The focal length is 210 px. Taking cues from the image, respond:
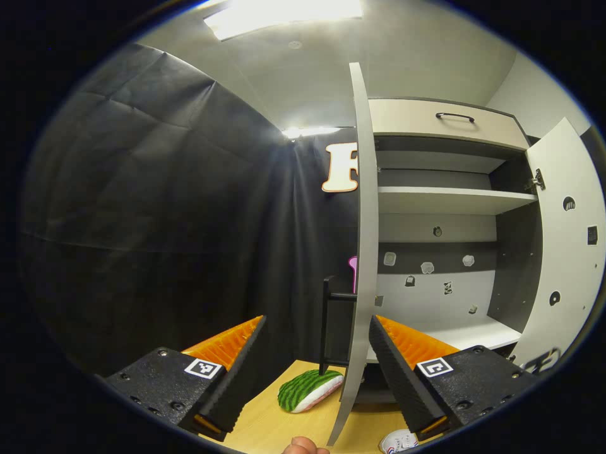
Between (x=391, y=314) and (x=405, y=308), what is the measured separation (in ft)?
0.17

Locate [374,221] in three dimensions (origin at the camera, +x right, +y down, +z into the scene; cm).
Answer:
(6.0, -0.6, 16.2)

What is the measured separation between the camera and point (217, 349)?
0.281 feet

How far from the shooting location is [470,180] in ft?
1.55

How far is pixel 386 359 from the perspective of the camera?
0.09 meters

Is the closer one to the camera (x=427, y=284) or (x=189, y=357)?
(x=189, y=357)

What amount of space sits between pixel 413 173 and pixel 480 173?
0.26 meters

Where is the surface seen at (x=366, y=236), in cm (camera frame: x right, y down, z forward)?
(5.3, 0.9, 16.3)

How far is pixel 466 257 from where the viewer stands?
0.46 m

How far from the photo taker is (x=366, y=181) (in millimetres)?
169

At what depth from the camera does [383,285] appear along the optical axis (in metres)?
0.55

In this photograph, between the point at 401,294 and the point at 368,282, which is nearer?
the point at 368,282

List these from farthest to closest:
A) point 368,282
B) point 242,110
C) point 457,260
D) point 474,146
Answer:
point 242,110, point 457,260, point 474,146, point 368,282

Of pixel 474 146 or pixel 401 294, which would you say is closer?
pixel 474 146

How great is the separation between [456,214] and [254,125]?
938 millimetres

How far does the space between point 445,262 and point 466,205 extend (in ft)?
0.71

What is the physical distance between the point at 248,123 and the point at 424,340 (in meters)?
0.99

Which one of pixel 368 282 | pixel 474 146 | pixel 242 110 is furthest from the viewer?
pixel 242 110

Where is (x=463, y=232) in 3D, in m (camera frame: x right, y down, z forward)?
(0.486, 0.017, 0.471)

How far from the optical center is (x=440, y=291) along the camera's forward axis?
479 millimetres

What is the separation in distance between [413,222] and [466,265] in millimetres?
238

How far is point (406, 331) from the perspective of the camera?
10.2cm

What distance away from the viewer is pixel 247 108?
2.503ft
